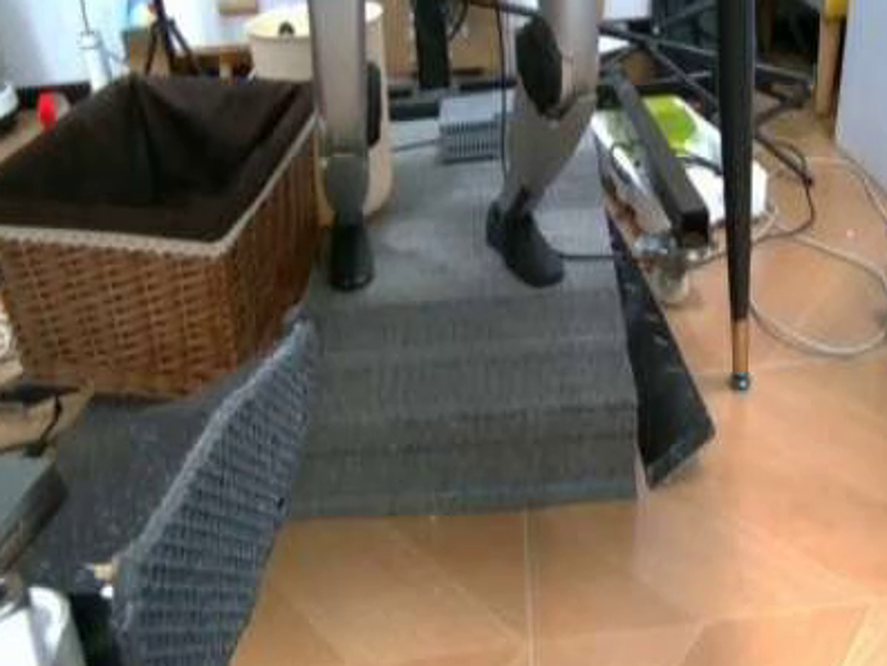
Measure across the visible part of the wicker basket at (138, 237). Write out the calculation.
Physical size ~ 48.8 cm
Endpoints: (138, 77), (138, 398)
Apparent size = 398 - 77 = 321 px
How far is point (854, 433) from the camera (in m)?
1.065
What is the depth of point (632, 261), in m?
1.308
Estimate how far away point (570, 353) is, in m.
1.054
